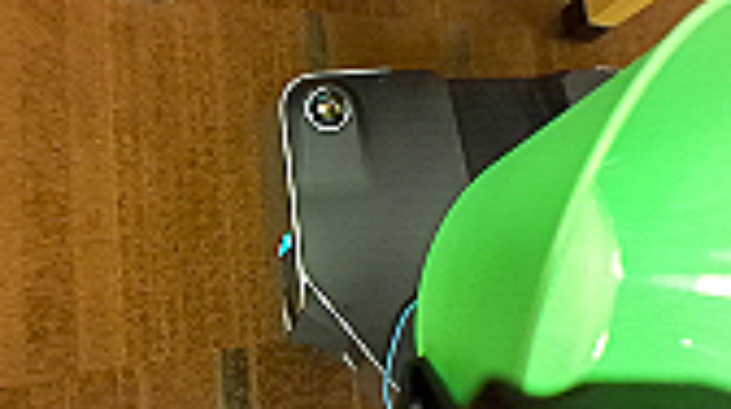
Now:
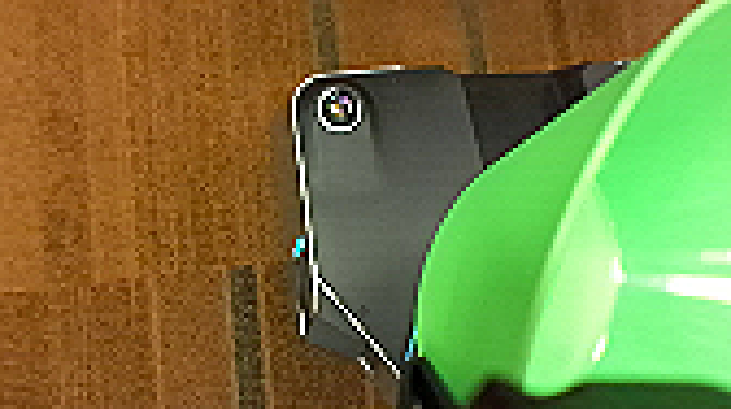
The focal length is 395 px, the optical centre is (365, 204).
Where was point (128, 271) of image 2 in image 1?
[115, 359]
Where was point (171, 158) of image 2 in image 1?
[161, 239]
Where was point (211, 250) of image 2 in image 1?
[202, 332]
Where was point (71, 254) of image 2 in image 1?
[56, 345]
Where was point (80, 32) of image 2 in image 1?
[65, 109]
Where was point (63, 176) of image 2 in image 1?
[47, 261]
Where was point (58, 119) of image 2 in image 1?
[42, 201]
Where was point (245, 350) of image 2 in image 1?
out of view
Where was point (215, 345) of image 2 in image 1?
out of view
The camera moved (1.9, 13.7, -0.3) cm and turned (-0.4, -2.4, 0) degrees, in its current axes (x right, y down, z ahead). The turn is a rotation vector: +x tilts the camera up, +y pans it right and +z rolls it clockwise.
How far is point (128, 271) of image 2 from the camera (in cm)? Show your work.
In image 1: (115, 359)
Lens distortion: small
With the camera's turn undone = (115, 359) rotated by (0.4, 2.4, 0) degrees = (138, 352)
Shift in y = 352 − 271 = 81 px
Pixels from centre = 352 − 204 = 148 px
Depth = (focal length × move down − pixels from centre × move ahead) ÷ shift = (395 × 13.7 − 148 × (-0.3)) ÷ 81 = (5411.5 − (-44.4)) ÷ 81 = 5455.9 ÷ 81 = 67.4 cm
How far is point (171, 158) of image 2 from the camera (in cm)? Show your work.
In image 1: (161, 239)
Lens distortion: small
With the camera's turn undone = (161, 239) rotated by (0.4, 2.4, 0) degrees = (182, 236)
Shift in y = 236 − 158 = 78 px
Pixels from centre = 236 − 204 = 32 px
Depth = (focal length × move down − pixels from centre × move ahead) ÷ shift = (395 × 13.7 − 32 × (-0.3)) ÷ 78 = (5411.5 − (-9.6)) ÷ 78 = 5421.1 ÷ 78 = 69.5 cm
